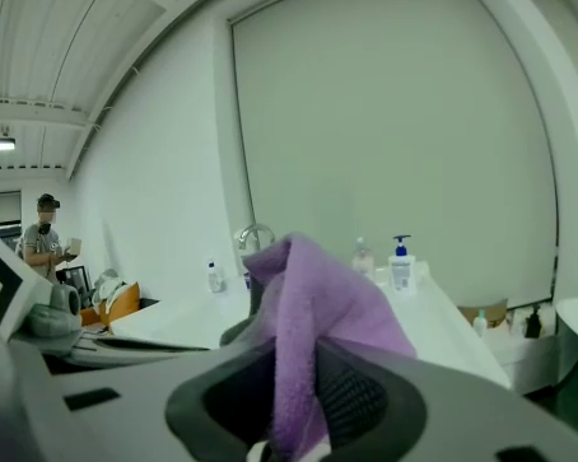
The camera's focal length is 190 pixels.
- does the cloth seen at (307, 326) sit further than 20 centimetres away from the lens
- No.
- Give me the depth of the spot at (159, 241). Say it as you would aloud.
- One hundred twelve centimetres.
